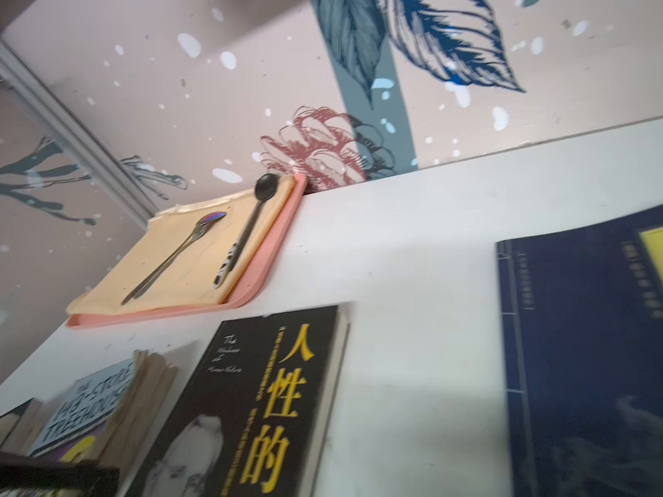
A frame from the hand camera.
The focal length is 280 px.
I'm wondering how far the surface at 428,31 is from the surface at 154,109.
They're about 44.5 cm apart.

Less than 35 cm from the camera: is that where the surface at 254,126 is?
no

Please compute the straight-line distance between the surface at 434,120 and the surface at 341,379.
I get 32.3 cm.

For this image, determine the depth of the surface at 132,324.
It's roughly 40.2 cm from the lens.

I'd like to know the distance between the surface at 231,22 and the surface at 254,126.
approx 12.5 cm

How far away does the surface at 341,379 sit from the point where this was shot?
Its depth is about 21.4 cm.

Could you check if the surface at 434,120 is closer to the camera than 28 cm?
no

